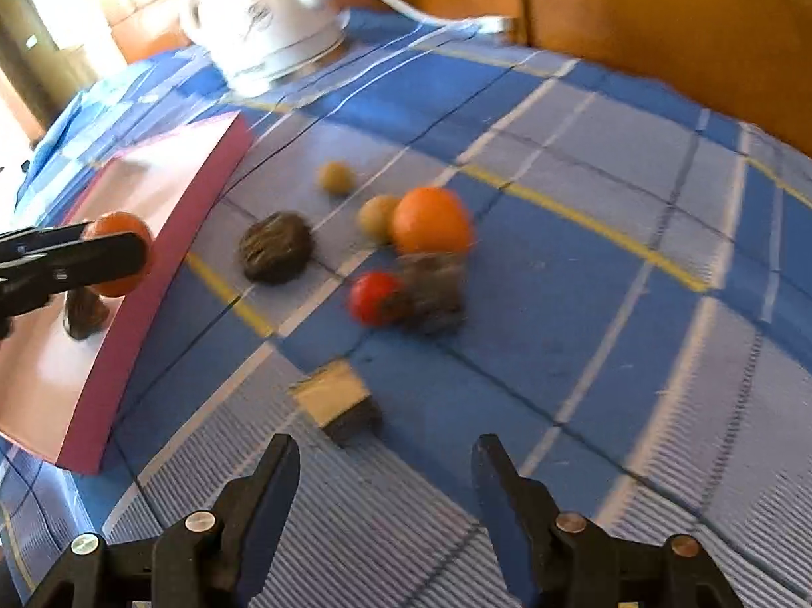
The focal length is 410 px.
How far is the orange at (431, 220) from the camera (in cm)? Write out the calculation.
Actual size ≈ 3.8 cm
Endpoints: (391, 221), (470, 220)
Size in pixels = sqrt((470 - 391)^2 + (221 - 220)^2) = 79 px
Distance from the camera = focal length * actual size / size in pixels = 410 * 3.8 / 79 = 19.7 cm
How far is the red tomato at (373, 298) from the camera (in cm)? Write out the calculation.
Actual size ≈ 2.5 cm
Endpoints: (368, 326), (379, 272)
Size in pixels = sqrt((379 - 368)^2 + (326 - 272)^2) = 55 px
Distance from the camera = focal length * actual size / size in pixels = 410 * 2.5 / 55 = 18.6 cm
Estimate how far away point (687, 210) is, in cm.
19.0
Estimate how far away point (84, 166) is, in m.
0.419
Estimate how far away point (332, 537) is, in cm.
15.0
